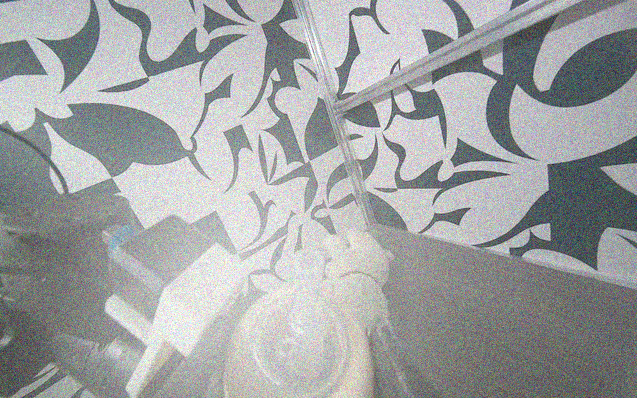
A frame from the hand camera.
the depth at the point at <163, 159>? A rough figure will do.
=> 56 centimetres
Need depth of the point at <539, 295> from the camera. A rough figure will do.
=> 37 centimetres
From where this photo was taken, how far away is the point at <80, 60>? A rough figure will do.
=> 47 centimetres
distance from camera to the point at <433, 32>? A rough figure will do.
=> 44 centimetres
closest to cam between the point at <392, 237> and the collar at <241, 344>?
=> the collar at <241, 344>
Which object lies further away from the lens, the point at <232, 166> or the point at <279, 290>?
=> the point at <232, 166>
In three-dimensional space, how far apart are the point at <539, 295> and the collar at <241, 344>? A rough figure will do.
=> 52 centimetres
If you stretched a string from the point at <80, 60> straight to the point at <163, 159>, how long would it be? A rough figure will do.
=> 24 centimetres
